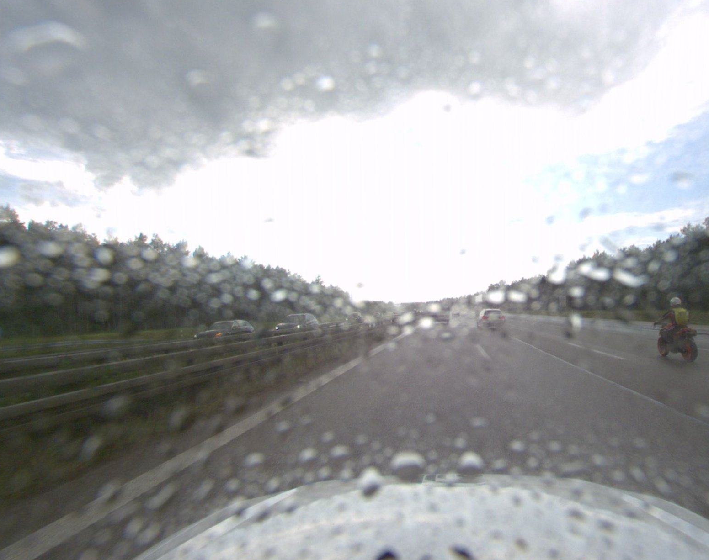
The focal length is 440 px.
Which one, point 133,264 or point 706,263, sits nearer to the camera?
point 706,263

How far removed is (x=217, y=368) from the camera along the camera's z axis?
8329mm

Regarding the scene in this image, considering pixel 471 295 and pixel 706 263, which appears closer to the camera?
pixel 706 263

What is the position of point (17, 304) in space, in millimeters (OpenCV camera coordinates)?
(-36352, 3018, 57959)

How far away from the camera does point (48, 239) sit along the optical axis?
62.5 metres

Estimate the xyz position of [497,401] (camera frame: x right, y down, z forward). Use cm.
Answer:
(224, 186, 647)

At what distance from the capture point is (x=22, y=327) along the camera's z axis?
5730 centimetres

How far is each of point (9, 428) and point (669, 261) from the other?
6821 centimetres

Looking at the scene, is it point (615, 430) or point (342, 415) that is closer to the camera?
point (615, 430)

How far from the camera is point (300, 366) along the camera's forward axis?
11.3 metres

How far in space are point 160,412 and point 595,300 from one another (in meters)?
80.3

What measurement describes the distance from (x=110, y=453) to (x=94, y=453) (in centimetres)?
16

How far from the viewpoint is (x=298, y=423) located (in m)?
6.05

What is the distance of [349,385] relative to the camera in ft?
28.8

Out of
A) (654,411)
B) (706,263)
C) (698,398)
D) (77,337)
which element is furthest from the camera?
(77,337)

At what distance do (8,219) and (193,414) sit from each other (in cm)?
6536

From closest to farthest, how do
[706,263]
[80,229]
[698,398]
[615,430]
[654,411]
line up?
[615,430] < [654,411] < [698,398] < [706,263] < [80,229]

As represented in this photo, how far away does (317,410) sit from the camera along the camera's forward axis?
6.73 metres

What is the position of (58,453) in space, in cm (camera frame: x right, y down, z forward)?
(-279, 169, 489)

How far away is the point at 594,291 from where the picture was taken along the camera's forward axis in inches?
2858

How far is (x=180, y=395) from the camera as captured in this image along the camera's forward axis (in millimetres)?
7935

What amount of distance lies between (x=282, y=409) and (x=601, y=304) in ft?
259

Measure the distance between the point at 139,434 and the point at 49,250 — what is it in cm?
6584
